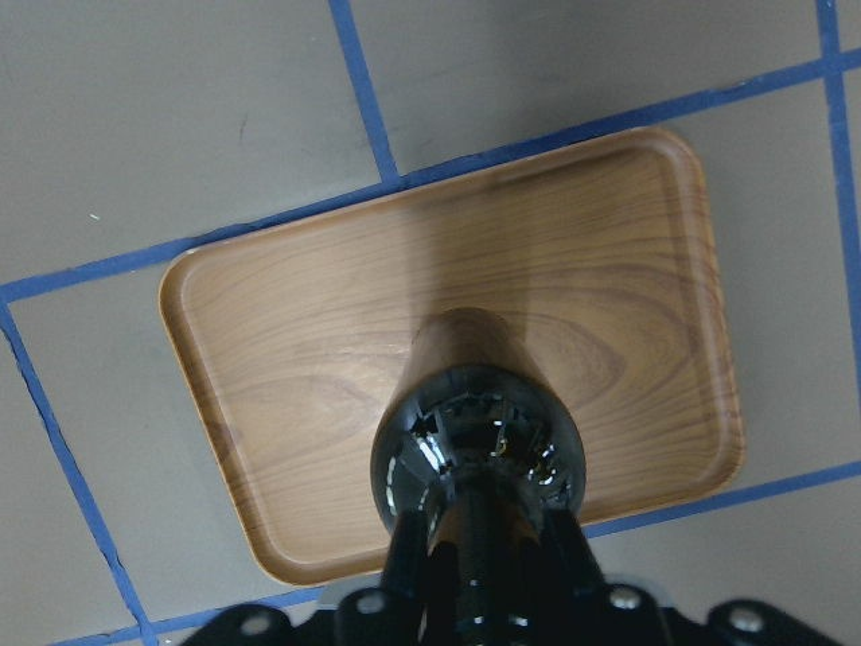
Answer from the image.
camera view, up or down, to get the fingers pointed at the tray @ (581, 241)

up

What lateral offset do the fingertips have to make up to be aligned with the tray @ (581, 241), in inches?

2.8 to the right

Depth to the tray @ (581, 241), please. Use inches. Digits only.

13.7

